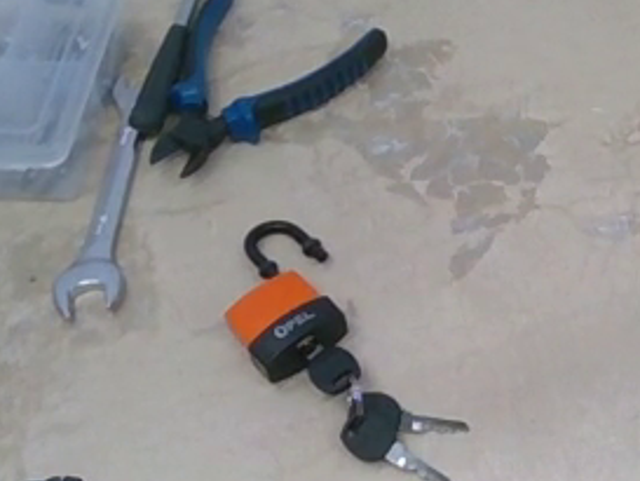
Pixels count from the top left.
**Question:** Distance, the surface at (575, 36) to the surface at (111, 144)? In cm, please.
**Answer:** 27.5 centimeters

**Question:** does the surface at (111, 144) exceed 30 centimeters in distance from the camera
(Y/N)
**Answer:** Y

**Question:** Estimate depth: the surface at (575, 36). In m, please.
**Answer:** 0.598 meters

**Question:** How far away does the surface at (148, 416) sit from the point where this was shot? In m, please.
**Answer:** 0.477 meters

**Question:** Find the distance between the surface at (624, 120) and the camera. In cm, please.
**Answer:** 55.4 centimeters

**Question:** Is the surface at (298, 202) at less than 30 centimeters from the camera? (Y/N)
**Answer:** N

